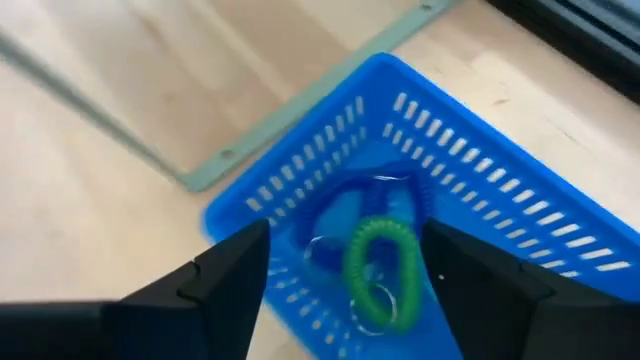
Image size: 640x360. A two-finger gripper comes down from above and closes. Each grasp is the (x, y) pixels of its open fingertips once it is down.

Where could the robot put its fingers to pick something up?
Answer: [[323, 250], [441, 290]]

